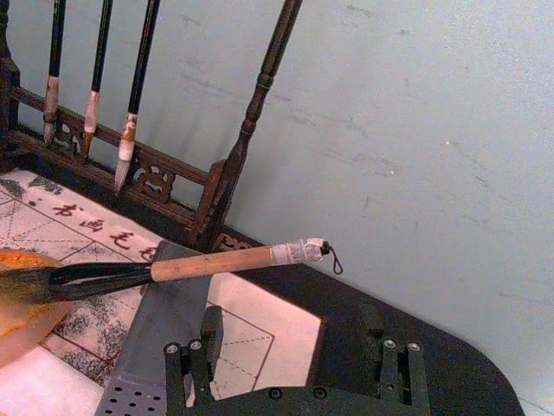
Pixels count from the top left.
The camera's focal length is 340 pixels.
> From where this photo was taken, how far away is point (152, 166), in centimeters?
33.3 cm from the camera.
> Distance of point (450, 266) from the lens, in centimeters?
It's 40.4 cm away.
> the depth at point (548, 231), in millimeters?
Roughly 361 mm from the viewpoint.
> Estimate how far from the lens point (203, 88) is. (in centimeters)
Depth: 41.1 cm.
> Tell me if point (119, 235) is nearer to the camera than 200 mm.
no
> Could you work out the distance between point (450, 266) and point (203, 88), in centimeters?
About 36.5 cm, straight-line.
